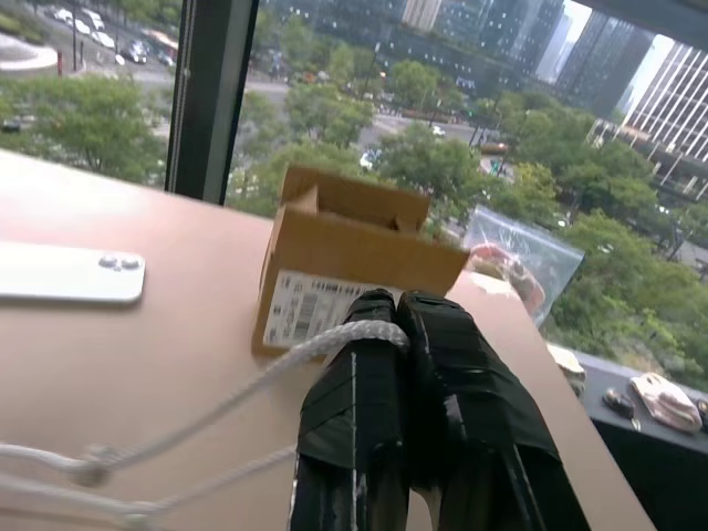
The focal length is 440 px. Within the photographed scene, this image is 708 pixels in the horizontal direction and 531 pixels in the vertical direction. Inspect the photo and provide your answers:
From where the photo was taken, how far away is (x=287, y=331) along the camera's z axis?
339mm

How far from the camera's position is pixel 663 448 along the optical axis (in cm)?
86.4

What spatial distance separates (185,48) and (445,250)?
793 mm

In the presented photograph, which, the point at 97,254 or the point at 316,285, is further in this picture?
the point at 97,254

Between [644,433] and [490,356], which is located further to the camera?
[644,433]

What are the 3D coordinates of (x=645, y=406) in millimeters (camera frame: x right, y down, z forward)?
(641, 305, 921)

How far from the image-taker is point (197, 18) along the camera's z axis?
0.816m

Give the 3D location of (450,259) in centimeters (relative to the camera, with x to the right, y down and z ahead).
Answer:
(8.0, -0.4, 33.8)

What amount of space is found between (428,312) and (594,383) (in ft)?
3.419

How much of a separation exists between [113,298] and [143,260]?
68 mm

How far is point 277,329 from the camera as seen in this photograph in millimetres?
337

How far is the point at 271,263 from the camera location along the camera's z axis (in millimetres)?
316

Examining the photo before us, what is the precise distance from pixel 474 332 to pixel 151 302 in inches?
14.73

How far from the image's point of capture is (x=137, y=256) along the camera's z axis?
0.439 meters

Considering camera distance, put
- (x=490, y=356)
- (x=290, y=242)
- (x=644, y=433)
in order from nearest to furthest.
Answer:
(x=490, y=356) → (x=290, y=242) → (x=644, y=433)

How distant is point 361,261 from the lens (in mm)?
323

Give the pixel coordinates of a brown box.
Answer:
(349, 260)

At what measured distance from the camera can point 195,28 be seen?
826mm
